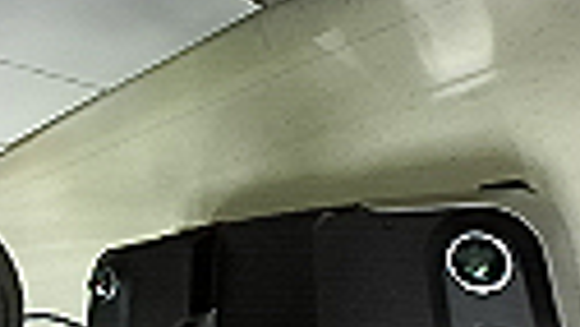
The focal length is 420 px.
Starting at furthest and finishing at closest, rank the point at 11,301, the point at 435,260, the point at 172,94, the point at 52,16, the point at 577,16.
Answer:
the point at 172,94 > the point at 52,16 > the point at 577,16 > the point at 435,260 > the point at 11,301

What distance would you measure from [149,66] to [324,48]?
402 mm

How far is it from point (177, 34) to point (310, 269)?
55.6 centimetres

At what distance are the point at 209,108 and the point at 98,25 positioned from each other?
0.290 m

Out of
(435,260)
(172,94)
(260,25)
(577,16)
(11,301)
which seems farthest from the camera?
(172,94)

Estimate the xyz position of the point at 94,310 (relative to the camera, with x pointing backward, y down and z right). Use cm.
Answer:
(-67.0, 23.7, -31.4)

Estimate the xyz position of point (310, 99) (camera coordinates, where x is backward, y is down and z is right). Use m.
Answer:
(-0.822, -0.129, 0.041)

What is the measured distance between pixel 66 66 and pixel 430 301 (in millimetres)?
836

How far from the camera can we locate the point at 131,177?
108.1 centimetres

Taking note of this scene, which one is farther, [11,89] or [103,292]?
[11,89]

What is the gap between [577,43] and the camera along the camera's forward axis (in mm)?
615

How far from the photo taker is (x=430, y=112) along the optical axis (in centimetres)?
70.8

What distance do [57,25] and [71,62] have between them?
12.8 centimetres

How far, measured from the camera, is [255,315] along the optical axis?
55.0 centimetres

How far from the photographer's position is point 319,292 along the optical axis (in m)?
0.463

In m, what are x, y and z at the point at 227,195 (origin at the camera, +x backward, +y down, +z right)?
(-0.902, 0.069, -0.135)

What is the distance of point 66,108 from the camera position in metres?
1.081

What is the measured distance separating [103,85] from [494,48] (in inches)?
32.98

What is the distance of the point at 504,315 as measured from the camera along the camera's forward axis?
370 mm

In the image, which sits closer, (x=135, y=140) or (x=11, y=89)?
(x=11, y=89)

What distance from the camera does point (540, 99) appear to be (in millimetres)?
631

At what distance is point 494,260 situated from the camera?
1.229ft

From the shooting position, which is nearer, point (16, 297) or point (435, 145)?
point (16, 297)
